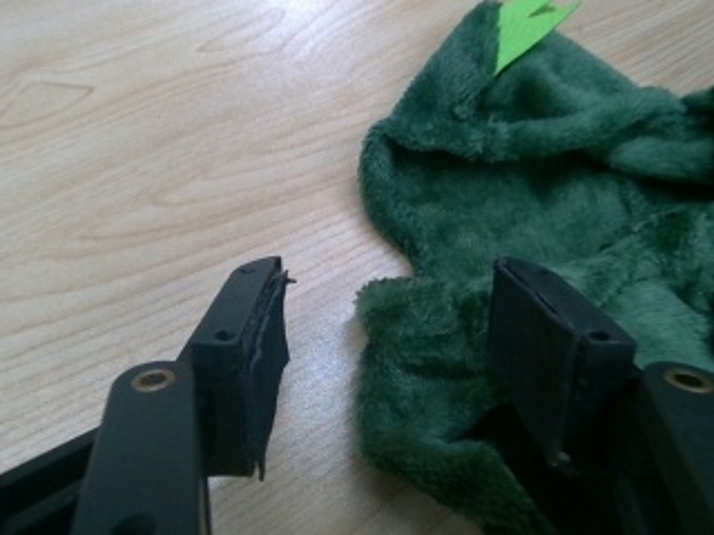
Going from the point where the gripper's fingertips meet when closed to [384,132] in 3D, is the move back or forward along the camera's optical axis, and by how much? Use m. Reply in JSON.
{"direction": "forward", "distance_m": 0.024}

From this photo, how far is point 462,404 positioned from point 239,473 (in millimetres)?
43

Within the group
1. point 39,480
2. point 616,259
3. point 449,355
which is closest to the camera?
point 39,480

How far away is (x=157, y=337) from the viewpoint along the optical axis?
0.12m

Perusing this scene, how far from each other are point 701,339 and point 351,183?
0.330 feet

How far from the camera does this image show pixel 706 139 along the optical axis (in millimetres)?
143

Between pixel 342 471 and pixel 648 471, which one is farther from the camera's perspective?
pixel 342 471

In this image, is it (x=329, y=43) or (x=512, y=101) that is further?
(x=329, y=43)

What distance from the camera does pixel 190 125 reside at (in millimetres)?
152

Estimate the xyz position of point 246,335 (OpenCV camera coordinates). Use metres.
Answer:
(-0.017, 0.011, 0.076)

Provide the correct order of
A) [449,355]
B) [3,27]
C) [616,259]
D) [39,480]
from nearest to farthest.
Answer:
1. [39,480]
2. [449,355]
3. [616,259]
4. [3,27]

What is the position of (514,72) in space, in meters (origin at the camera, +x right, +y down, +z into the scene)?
(0.044, -0.055, 0.138)

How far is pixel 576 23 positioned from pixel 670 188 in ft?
0.29

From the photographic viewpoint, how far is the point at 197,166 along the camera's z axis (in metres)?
0.15

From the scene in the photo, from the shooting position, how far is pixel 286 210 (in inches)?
5.66

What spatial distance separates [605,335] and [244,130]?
0.403 ft

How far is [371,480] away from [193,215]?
87mm

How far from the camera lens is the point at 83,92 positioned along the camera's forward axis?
5.99 inches

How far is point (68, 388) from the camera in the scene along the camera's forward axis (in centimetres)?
11.5

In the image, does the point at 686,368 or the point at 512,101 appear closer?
the point at 686,368

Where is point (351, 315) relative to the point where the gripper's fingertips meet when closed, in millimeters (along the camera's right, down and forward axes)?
(-7, 6, 19)

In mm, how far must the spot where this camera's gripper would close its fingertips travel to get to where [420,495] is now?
48

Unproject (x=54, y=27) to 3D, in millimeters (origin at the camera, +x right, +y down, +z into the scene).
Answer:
(-104, -83, 161)

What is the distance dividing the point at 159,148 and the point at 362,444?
106mm

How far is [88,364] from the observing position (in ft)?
0.39

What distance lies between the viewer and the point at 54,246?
130 millimetres

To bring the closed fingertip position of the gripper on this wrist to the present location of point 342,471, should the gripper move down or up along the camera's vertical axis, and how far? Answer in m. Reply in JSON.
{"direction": "down", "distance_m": 0.042}
